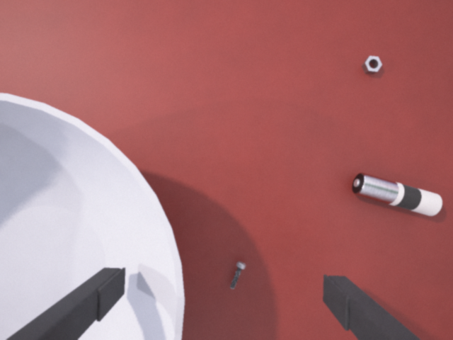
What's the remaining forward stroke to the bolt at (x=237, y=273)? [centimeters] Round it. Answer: 2
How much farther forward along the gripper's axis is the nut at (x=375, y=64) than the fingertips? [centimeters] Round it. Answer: 3
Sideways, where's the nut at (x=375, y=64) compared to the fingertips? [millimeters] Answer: 98 right
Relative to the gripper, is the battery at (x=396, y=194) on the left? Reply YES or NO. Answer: NO
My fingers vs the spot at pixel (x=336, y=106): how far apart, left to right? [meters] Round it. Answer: 0.07 right
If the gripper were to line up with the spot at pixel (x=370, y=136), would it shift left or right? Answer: right
